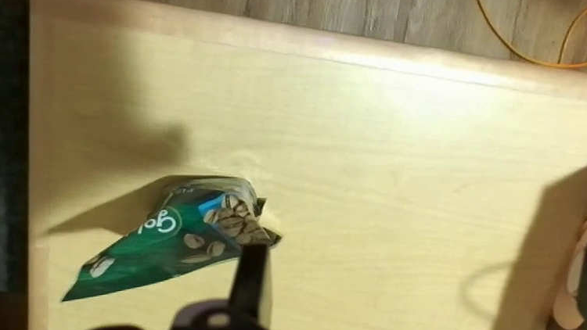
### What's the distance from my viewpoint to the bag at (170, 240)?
From the viewpoint of this photo, the bag at (170, 240) is 44.6cm away.

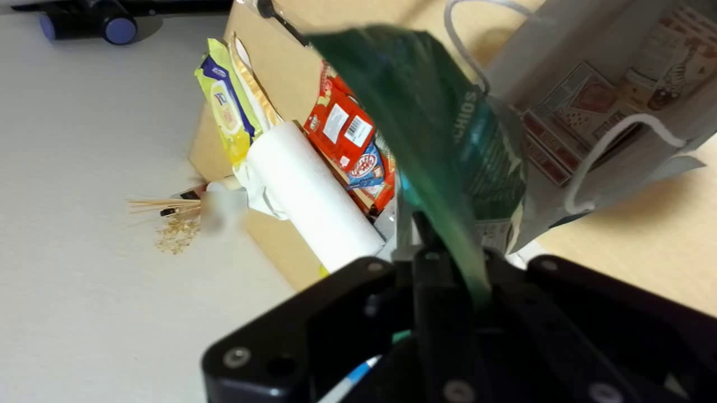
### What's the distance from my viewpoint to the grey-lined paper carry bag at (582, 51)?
From the viewpoint of this photo, the grey-lined paper carry bag at (582, 51) is 47.5cm away.

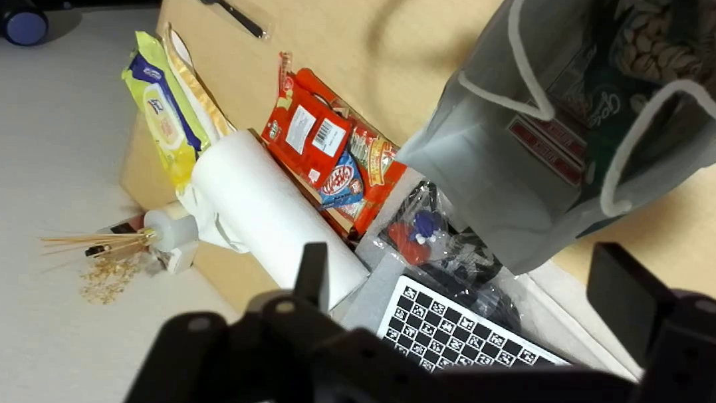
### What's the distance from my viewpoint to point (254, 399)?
From the viewpoint of this photo, point (254, 399) is 11.6cm away.

